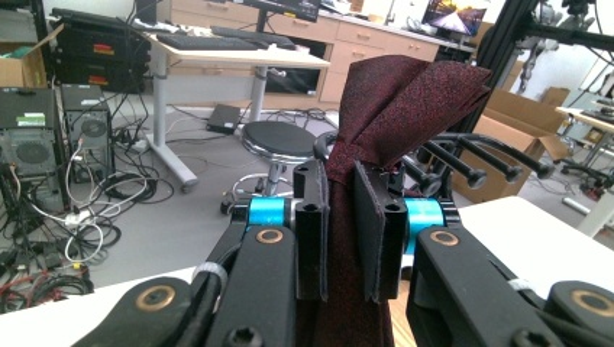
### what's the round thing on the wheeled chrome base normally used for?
Sitting on

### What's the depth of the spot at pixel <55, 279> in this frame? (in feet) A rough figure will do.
3 feet

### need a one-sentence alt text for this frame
A robot gripper holds up a piece of fabric in a cluttered lab with desks, computers and cables.

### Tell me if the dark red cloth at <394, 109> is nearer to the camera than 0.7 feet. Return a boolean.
true

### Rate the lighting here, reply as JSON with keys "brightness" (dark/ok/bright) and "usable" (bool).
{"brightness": "bright", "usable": true}

